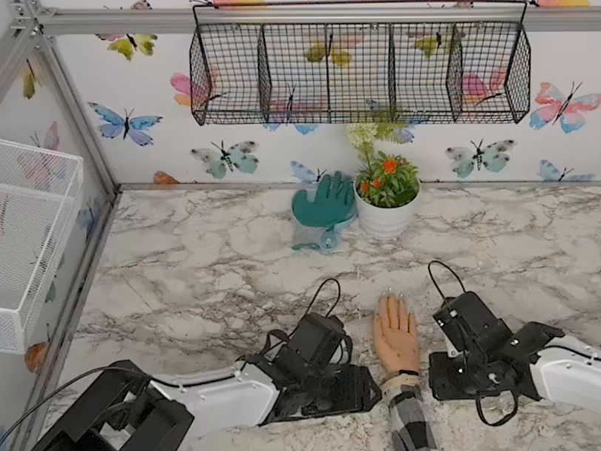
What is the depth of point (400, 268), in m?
1.09
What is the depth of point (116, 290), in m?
1.06
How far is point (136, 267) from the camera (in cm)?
109.8
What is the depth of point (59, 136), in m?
1.08
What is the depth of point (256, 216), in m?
1.18
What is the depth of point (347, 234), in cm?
115.4
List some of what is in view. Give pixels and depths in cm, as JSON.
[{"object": "green artificial plant", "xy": [388, 181], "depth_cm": 100.1}, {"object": "white flower pot", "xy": [381, 223], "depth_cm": 109.8}]
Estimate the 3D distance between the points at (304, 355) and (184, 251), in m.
0.50
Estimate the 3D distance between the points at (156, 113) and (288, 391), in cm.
71.2
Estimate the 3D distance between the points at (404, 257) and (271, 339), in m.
0.44
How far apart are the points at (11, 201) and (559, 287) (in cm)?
98.8
